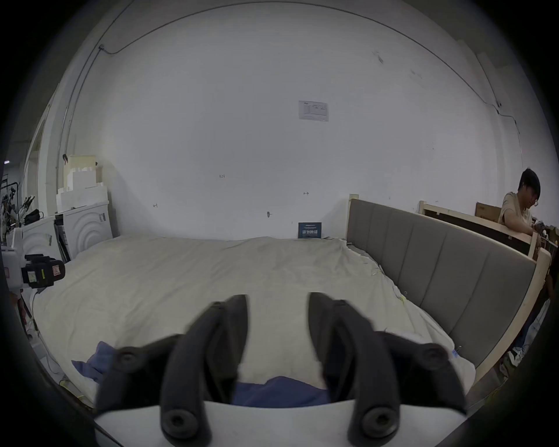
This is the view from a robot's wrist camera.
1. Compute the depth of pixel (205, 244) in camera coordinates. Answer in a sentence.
That's 1.057 m.
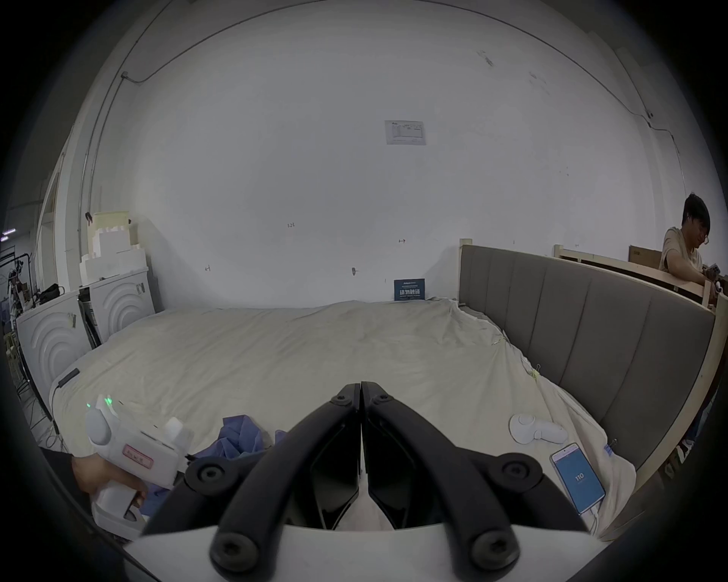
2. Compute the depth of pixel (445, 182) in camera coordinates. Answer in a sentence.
That's 1.067 m.
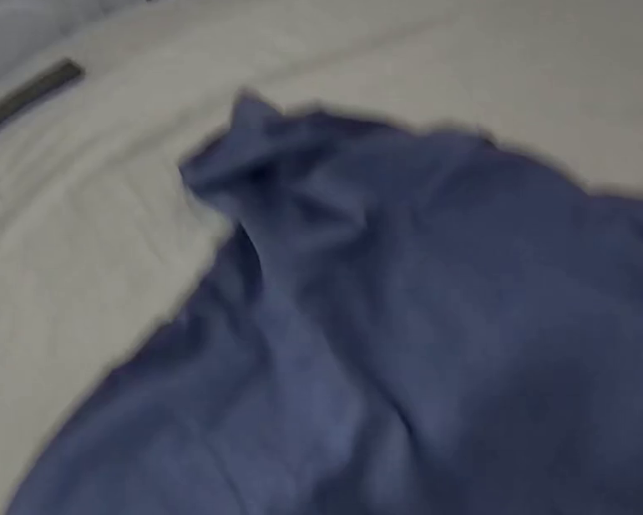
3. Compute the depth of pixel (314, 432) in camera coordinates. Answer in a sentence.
That's 0.166 m.
